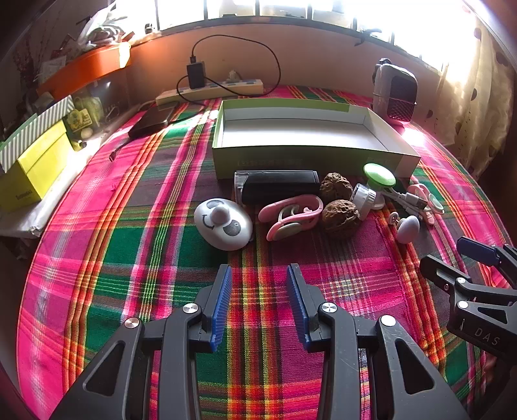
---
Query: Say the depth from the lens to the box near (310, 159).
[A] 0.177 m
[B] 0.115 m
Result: A
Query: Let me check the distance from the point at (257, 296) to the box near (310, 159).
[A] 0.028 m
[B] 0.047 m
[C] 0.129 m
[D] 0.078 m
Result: C
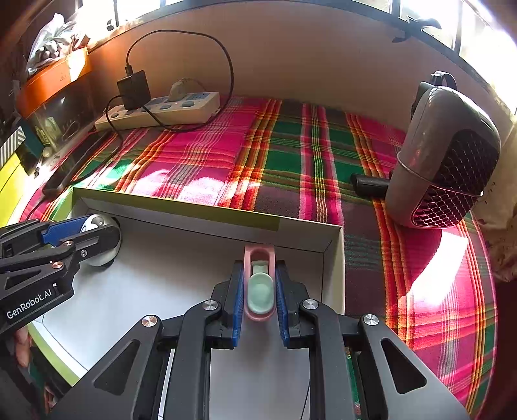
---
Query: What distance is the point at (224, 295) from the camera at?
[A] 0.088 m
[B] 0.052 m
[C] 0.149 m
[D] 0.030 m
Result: A
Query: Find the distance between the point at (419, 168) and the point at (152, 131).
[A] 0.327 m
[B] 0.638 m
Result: A
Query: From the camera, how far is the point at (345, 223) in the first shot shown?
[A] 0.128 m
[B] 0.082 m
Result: A
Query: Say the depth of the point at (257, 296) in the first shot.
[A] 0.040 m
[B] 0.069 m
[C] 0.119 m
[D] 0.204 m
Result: C
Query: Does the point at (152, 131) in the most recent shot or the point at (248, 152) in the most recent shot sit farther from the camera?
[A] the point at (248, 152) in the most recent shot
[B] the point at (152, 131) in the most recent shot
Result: B
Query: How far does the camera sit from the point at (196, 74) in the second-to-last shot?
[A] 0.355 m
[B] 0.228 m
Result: A
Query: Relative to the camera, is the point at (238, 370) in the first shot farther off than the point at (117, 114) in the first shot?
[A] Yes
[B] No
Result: B
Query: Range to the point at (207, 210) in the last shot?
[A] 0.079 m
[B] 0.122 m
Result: B
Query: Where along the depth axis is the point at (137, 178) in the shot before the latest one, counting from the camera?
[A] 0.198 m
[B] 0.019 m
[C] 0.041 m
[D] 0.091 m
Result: A
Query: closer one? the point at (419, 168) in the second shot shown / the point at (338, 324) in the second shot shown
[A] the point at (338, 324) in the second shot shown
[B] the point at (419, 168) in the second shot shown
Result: A
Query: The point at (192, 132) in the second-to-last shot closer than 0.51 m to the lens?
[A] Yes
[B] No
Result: A
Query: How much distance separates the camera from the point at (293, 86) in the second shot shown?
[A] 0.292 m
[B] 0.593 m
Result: A
